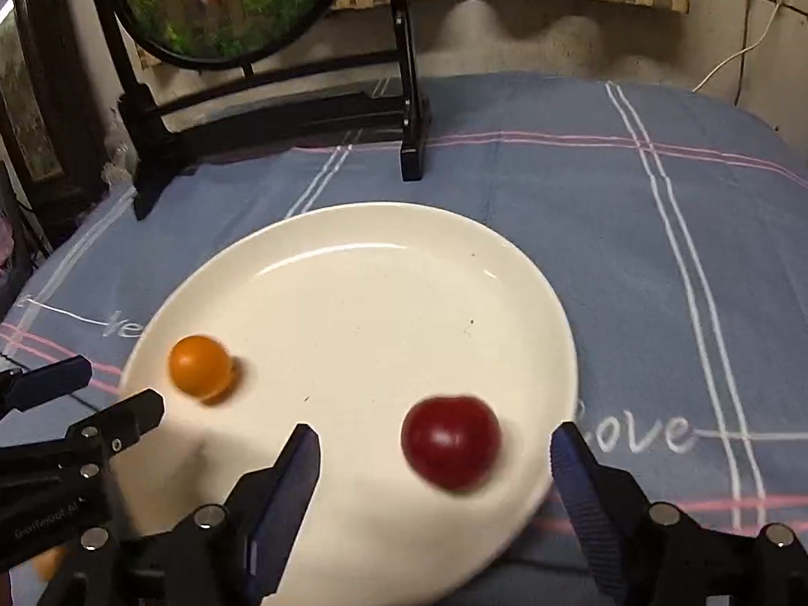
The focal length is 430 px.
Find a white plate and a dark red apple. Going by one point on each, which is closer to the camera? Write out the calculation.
White plate: at (374, 243), depth ≈ 27.8 cm
Dark red apple: at (451, 441), depth ≈ 15.7 cm
Comparison: 15.7 < 27.8
Answer: dark red apple
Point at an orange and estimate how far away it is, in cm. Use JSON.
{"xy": [200, 364], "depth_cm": 20.8}
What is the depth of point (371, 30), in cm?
85.3
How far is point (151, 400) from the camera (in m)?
0.158
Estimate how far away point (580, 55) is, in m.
0.818
